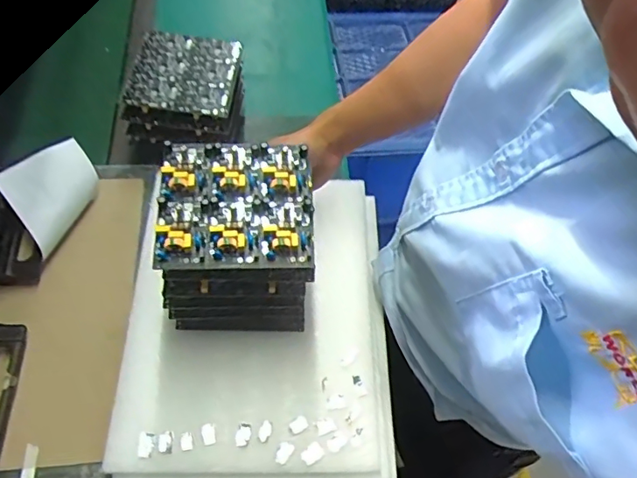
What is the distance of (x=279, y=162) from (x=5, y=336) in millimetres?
349

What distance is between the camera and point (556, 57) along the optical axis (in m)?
0.27

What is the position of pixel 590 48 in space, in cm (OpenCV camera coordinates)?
(12.7, -8.9, 25.2)

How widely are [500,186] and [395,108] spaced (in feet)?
0.83

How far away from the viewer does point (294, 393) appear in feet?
1.83

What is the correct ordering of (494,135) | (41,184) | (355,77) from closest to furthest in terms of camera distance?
1. (494,135)
2. (41,184)
3. (355,77)

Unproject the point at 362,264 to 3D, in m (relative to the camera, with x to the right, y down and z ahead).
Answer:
(0.065, 0.038, 0.785)

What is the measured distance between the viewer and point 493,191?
352 millimetres

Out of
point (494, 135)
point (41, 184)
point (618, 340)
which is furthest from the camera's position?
point (41, 184)

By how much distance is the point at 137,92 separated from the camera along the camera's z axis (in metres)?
0.65

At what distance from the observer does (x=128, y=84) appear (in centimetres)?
64.7

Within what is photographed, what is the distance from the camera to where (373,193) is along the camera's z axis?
0.73m

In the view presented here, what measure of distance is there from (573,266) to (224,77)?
545 mm

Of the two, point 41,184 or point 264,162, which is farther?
point 41,184

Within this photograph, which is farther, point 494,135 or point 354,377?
point 354,377

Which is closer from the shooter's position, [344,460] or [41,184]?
[344,460]

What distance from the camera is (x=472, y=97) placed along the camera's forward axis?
37.6 cm

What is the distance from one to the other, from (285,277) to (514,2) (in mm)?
290

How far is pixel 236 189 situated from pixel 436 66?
239 millimetres

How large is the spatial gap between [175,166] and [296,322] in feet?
0.70

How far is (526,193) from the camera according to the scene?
312 mm

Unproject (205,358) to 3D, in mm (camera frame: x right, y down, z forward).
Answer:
(-118, 125, 562)

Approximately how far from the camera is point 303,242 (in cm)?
48.3
